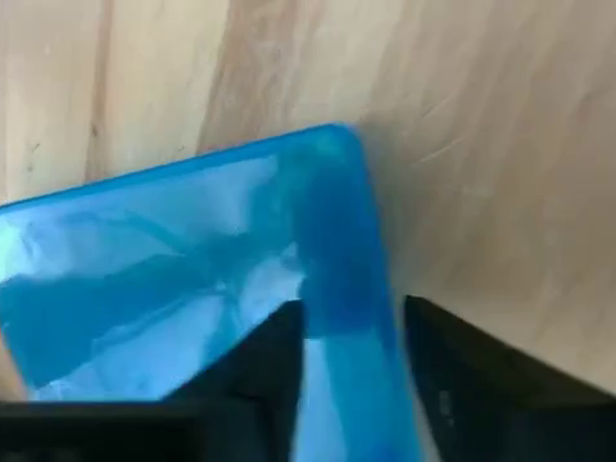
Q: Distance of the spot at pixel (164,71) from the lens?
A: That's 14.2 cm.
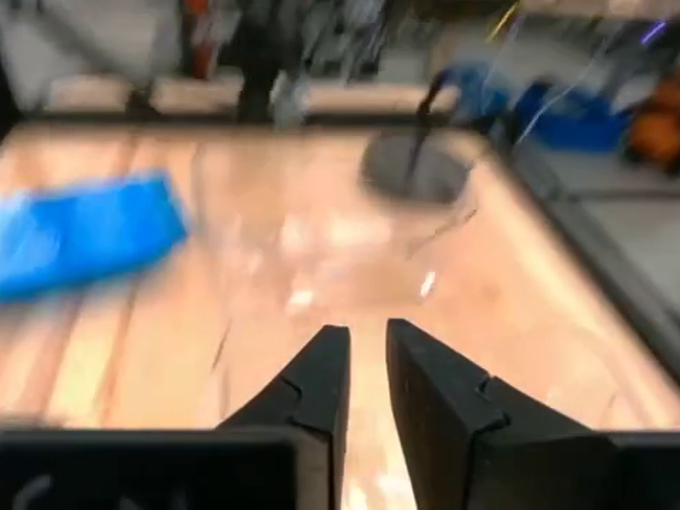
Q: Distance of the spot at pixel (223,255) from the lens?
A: That's 49.3 cm.
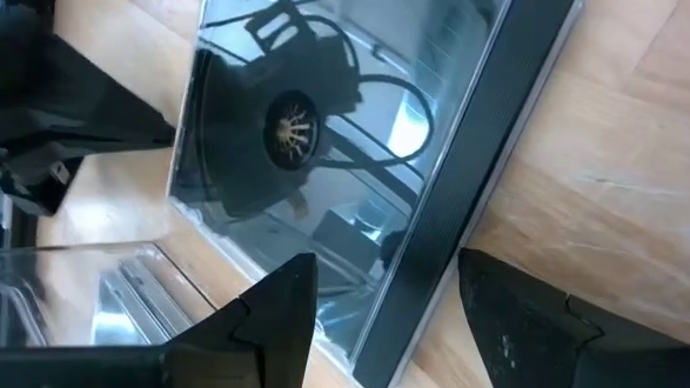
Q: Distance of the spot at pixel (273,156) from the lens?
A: That's 14.8 cm.
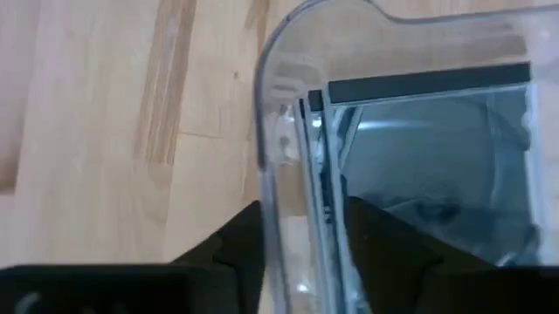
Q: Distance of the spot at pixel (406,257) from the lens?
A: That's 6.5 cm.
